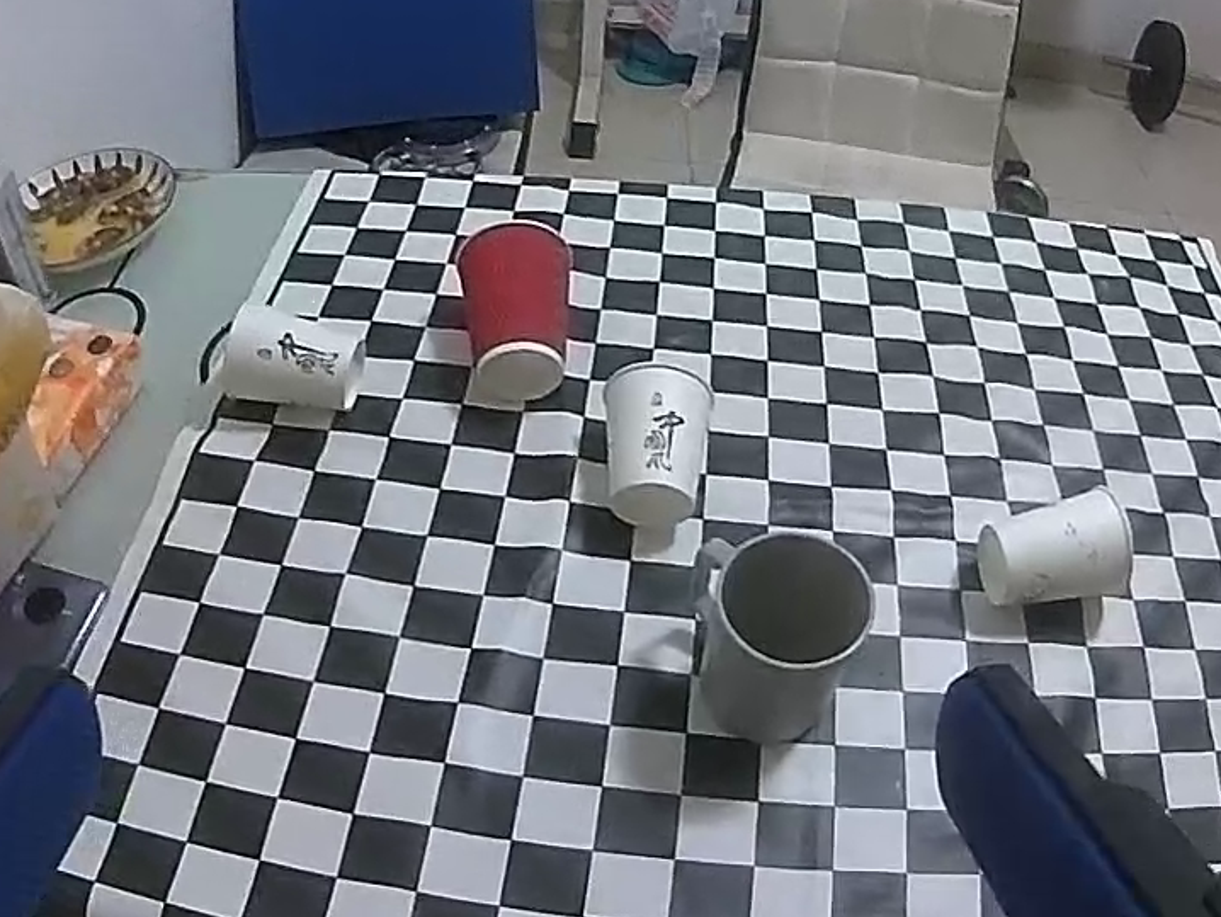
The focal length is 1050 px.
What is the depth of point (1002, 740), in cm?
9.9
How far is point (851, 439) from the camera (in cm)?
74.0
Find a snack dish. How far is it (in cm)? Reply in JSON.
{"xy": [96, 206], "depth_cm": 94.2}
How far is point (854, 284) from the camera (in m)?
0.861
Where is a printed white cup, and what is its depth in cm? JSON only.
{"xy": [657, 441], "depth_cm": 66.5}
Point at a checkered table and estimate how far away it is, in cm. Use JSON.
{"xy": [505, 848], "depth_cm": 53.5}
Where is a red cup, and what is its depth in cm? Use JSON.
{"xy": [514, 308], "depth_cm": 74.9}
